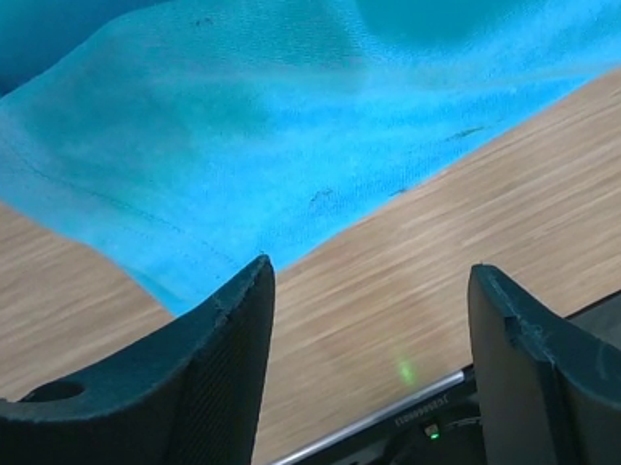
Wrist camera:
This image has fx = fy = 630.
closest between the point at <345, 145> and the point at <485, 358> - The point at <485, 358>
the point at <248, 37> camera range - 5.6 inches
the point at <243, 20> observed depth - 5.5 inches
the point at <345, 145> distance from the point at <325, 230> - 1.5 inches
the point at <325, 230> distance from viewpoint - 8.4 inches
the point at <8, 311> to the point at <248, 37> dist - 4.9 inches
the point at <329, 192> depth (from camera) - 8.0 inches
